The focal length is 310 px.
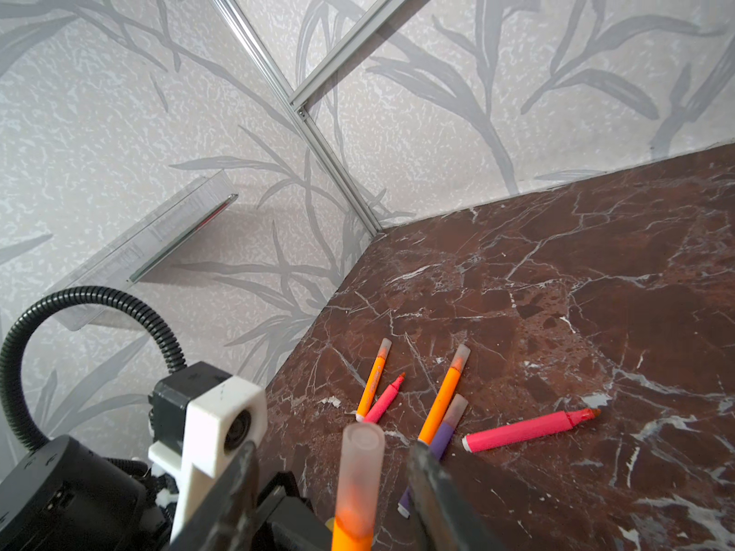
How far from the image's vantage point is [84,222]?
503 mm

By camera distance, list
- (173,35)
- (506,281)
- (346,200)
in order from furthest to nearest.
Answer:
(346,200)
(173,35)
(506,281)

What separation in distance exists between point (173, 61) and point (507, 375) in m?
0.816

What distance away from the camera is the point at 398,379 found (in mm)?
452

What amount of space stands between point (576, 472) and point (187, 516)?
0.303 m

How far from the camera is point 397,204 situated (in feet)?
2.802

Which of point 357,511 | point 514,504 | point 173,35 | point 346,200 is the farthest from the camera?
point 346,200

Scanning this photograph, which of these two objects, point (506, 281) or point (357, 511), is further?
point (506, 281)

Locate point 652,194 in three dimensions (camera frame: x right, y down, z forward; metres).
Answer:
(0.366, -0.098, 0.457)

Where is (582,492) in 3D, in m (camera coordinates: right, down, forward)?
(0.171, 0.165, 0.273)

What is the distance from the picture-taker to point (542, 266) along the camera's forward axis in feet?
1.545

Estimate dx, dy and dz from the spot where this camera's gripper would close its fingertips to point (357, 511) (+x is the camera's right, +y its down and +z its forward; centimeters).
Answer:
(0.9, 2.8, 1.8)

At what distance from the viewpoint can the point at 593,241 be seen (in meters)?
0.454

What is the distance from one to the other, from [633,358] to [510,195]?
1.385 feet

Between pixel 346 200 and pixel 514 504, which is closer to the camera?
pixel 514 504

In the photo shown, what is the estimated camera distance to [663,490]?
254 millimetres

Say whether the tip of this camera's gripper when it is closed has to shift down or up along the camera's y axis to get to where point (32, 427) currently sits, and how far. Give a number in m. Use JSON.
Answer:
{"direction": "down", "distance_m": 0.039}

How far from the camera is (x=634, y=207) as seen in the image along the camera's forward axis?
457mm

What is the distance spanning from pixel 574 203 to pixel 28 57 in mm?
928

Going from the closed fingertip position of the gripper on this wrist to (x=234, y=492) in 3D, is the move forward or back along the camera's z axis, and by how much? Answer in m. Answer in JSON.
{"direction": "back", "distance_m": 0.025}

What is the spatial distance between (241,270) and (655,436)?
2.231ft

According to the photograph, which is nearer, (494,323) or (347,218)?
(494,323)

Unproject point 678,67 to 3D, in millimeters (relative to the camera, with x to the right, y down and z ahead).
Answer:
(392, -249, 455)

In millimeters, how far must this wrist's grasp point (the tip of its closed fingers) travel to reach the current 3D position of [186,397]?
77

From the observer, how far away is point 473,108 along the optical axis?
0.604 m

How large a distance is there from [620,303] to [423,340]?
233 millimetres

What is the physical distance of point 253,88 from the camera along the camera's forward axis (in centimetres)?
72.9
